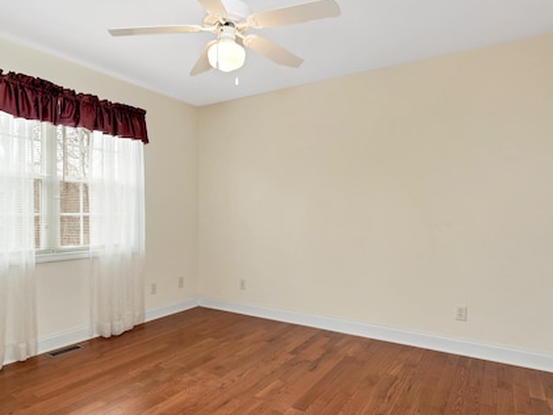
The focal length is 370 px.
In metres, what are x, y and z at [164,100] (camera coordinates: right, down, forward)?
(-1.36, -1.29, 4.39)

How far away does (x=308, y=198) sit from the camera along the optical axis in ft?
13.7

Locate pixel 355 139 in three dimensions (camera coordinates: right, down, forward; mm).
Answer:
(789, -692, 3911)

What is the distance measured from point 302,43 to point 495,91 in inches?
65.8

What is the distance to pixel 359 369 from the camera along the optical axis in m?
3.01

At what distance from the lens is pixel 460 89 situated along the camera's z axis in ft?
11.3

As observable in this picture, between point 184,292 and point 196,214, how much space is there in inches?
40.1

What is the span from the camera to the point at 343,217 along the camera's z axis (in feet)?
13.0

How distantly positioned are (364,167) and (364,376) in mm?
1959

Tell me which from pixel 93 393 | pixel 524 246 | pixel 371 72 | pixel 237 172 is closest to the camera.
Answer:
pixel 93 393

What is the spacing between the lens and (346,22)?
2836 mm

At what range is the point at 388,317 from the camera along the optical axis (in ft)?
12.2

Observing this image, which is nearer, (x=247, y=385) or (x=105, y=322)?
(x=247, y=385)

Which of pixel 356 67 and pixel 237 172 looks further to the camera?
pixel 237 172

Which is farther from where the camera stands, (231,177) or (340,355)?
(231,177)

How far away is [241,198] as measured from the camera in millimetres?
4619

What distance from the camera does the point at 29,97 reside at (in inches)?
114

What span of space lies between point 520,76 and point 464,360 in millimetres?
2382

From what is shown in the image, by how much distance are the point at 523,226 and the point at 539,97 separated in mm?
1031

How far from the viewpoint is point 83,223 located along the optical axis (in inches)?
136

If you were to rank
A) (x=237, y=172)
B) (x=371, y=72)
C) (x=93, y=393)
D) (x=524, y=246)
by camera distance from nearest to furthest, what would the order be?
1. (x=93, y=393)
2. (x=524, y=246)
3. (x=371, y=72)
4. (x=237, y=172)

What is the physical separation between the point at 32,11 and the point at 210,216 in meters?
2.91

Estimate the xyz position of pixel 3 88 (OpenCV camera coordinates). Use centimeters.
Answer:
(-213, -93, 271)
